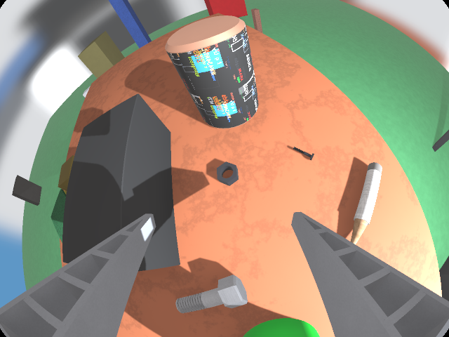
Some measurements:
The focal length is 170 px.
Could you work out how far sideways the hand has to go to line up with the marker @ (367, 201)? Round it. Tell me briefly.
13 cm right or so.
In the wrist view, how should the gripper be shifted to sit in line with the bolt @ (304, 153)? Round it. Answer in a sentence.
Shift 8 cm right and 2 cm up.
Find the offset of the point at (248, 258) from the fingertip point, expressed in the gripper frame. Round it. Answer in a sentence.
It needs 2 cm right, 6 cm down and 3 cm forward.
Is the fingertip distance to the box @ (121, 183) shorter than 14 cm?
Yep.
